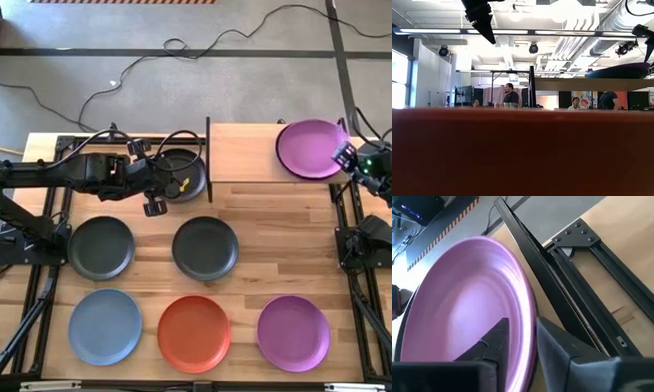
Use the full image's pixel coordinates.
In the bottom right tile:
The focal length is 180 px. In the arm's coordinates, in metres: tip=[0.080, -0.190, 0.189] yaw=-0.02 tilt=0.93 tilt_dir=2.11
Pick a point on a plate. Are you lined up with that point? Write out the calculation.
Plate: pixel (464, 311)
Spot straight below the gripper: (592, 348)
Offset right in the image ~ -0.109 m
Offset up in the image ~ 0.039 m
Image right, in the arm's axes = (cos(yaw), sin(yaw)) = (cos(-0.02), sin(-0.02)) = (1.000, -0.020)
Image up, in the arm's axes = (-sin(yaw), cos(yaw)) = (0.020, 1.000)
Move = offset right * image right + offset up * image up = -0.109 * (1.000, -0.020) + 0.039 * (0.020, 1.000) = (-0.108, 0.041) m
New position = tip + move = (0.080, -0.190) + (-0.108, 0.041) = (-0.028, -0.149) m
Length of the move = sqrt((-0.108)**2 + 0.041**2) = 0.116 m
Lined up (within 0.02 m)? 0.116 >= 0.02, so no
